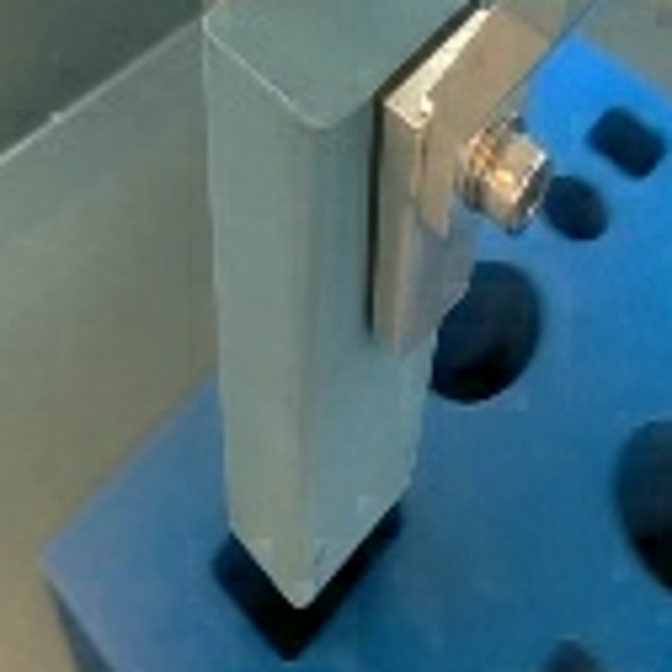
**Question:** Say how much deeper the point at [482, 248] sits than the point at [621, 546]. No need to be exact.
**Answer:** about 5 cm

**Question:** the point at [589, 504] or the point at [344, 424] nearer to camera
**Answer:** the point at [344, 424]

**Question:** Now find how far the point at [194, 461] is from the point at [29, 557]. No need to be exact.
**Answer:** about 7 cm

